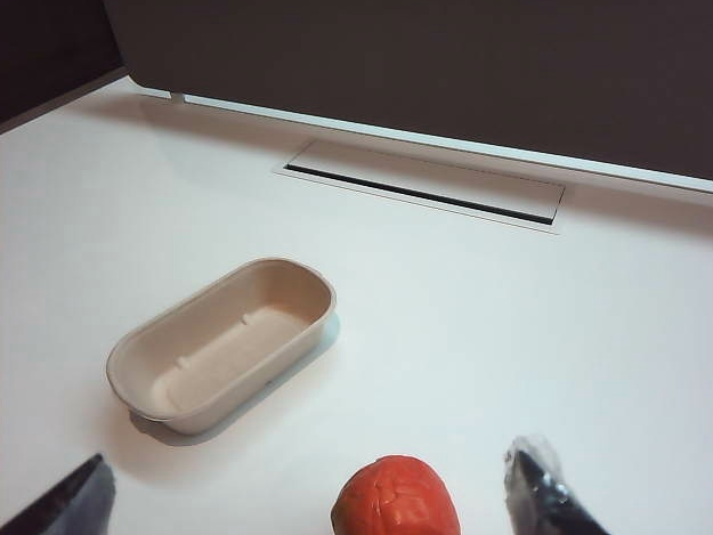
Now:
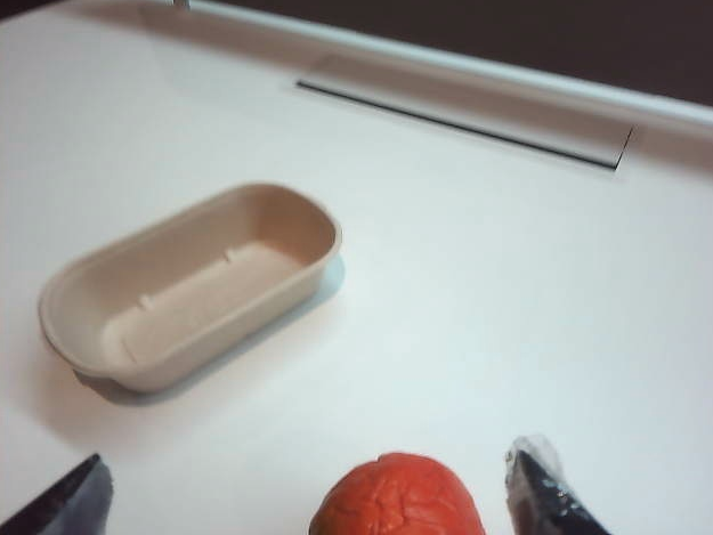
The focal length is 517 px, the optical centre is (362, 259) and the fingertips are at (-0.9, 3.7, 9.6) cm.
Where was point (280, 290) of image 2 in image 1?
[291, 344]
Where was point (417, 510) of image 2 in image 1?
[404, 488]
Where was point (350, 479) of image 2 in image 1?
[357, 476]
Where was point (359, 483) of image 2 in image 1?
[364, 476]
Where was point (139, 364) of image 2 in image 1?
[185, 412]
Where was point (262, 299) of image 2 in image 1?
[280, 352]
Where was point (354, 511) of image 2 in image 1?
[361, 494]
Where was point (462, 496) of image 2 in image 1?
[434, 479]
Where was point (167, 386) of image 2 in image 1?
[208, 427]
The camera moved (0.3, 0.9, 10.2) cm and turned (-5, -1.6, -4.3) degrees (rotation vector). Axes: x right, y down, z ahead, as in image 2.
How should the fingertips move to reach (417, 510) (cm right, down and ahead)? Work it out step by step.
Same point in image 1: (404, 488)
Lens distortion: small
With the camera's turn undone = (404, 488) rotated by (5, 1.6, 4.3) degrees = (402, 439)
Parallax in y = 439 - 510 = -71 px
Pixels from centre = 439 - 259 = 180 px
Depth = (focal length * move down - pixels from centre * move ahead) / parallax = (517 * 0.9 - 180 * 10.2) / (-71) = (465.3 - 1836) / (-71) = -1370.7 / (-71) = 19.3 cm
Right of the camera = (x - centre x) * depth / focal length = (417 - 362) * 19.3 / 517 = 2.1 cm
Down from the camera = (y - centre y) * depth / focal length = (510 - 259) * 19.3 / 517 = 9.4 cm
From the fingertips = (right, down, depth) - fingertips = (2.1, 9.4, 19.3) - (-0.9, 3.7, 9.6) = (3.0, 5.7, 9.7) cm
Between the fingers? no
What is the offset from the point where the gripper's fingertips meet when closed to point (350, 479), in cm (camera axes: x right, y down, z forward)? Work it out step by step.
Same point in image 1: (357, 476)
Lens distortion: small
With the camera's turn undone = (357, 476) rotated by (5, 1.6, 4.3) degrees = (357, 424)
Parallax in y = 424 - 479 = -55 px
Pixels from centre = 424 - 259 = 165 px
Depth = (focal length * move down - pixels from centre * move ahead) / parallax = (517 * 0.9 - 165 * 10.2) / (-55) = (465.3 - 1683) / (-55) = -1217.7 / (-55) = 22.1 cm
Right of the camera = (x - centre x) * depth / focal length = (350 - 362) * 22.1 / 517 = -0.5 cm
Down from the camera = (y - centre y) * depth / focal length = (479 - 259) * 22.1 / 517 = 9.4 cm
From the fingertips = (right, down, depth) - fingertips = (-0.5, 9.4, 22.1) - (-0.9, 3.7, 9.6) = (0.4, 5.7, 12.5) cm
Between the fingers? no
